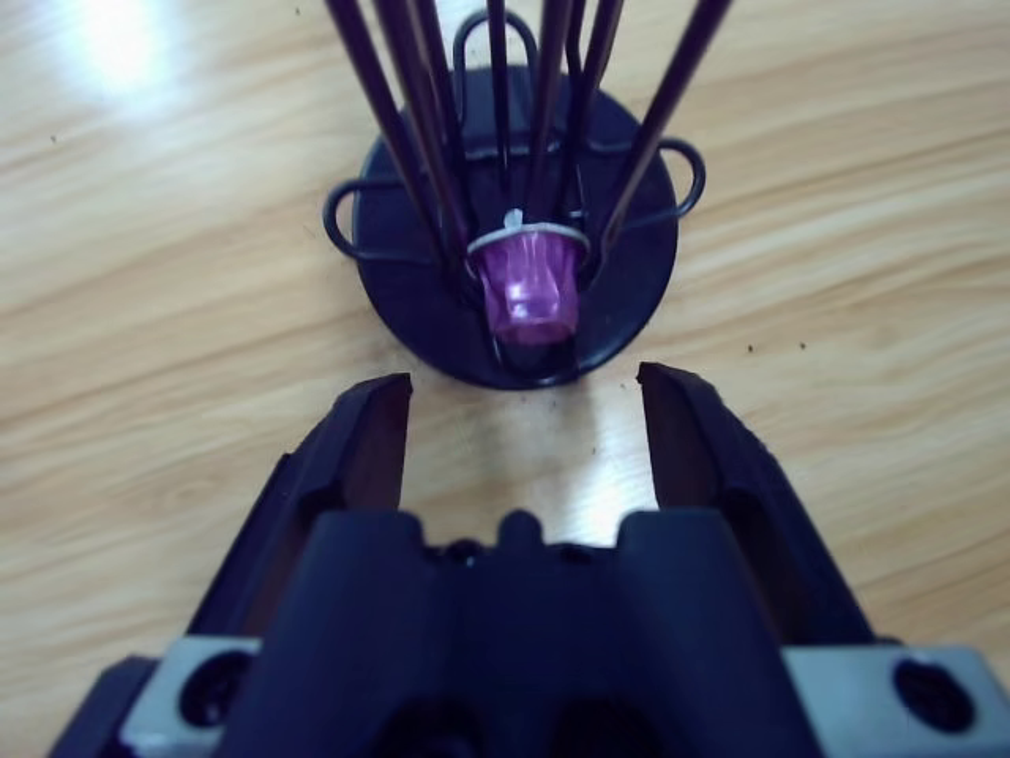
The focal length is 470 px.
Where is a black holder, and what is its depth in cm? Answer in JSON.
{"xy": [591, 172], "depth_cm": 16.4}
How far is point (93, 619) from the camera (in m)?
0.160
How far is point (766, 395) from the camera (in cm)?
16.7
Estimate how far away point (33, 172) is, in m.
0.164
